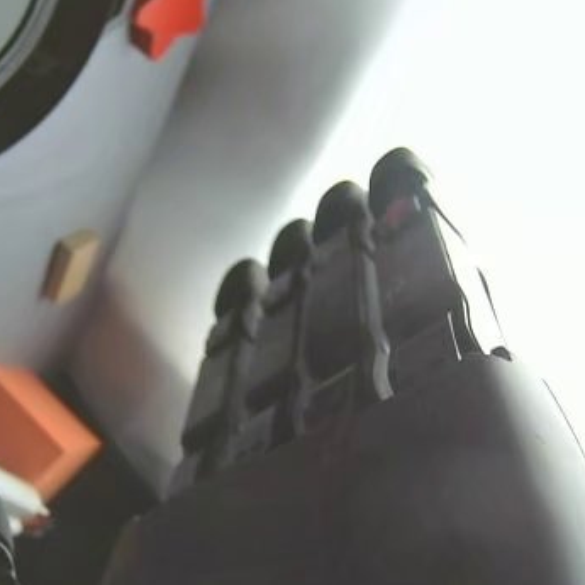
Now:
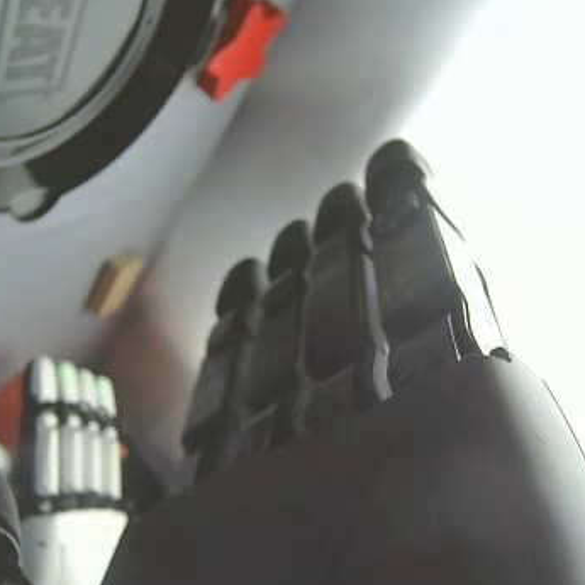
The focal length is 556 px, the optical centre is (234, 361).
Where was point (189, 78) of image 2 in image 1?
[113, 33]
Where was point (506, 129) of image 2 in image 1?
[469, 76]
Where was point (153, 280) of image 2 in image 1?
[116, 263]
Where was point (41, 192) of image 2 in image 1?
out of view
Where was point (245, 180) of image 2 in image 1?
[200, 150]
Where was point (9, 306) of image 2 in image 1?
out of view
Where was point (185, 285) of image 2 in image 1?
[149, 267]
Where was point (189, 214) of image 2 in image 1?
[145, 190]
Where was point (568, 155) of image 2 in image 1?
[537, 99]
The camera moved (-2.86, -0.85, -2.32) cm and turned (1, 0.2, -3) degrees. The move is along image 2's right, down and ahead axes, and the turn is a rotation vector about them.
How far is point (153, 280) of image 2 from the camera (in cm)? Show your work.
Match in image 1: (116, 263)
Lens distortion: small
Without the rotation = (116, 263) rotated by (-1, -0.2, 3) degrees = (119, 267)
Shift in x = 119 − 153 = -34 px
Pixels from centre = 119 − 234 = -115 px
Depth = (focal length × move right − pixels from centre × move ahead) / shift = (556 × (-2.86) − (-115) × (-2.32)) / (-34) = (-1590.16 − 266.8) / (-34) = -1856.96 / (-34) = 54.6 cm
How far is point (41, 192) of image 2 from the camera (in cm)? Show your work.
Match in image 1: out of view, so can't triangulate
Depth by eye ≈ 27.7 cm
